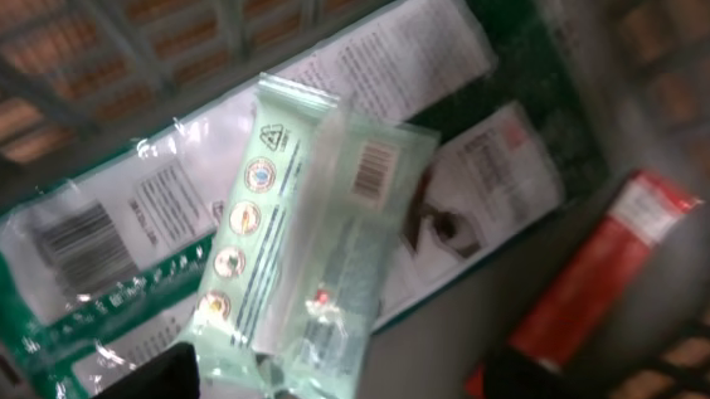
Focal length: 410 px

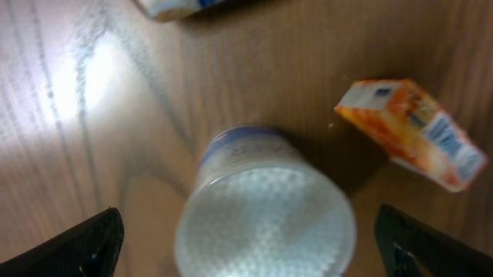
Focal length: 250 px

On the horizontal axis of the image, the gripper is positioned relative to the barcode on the left.
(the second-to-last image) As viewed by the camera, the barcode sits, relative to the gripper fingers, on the left.
